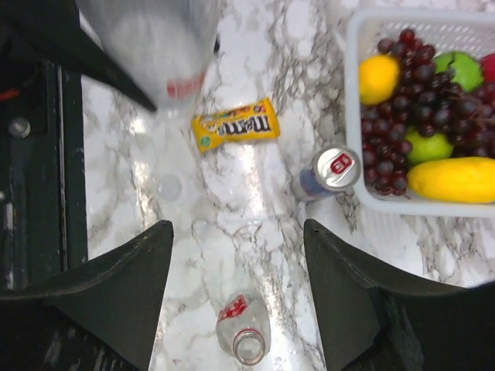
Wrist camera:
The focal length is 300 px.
When laying out callouts, which side of the soda can seen at (332, 171), left or right, is nearer the gripper?
A. left
B. right
A
Suppose the picture is rotated 270 degrees clockwise. Is the soda can seen at (332, 171) then in the top or bottom half?
A. bottom
B. top
B
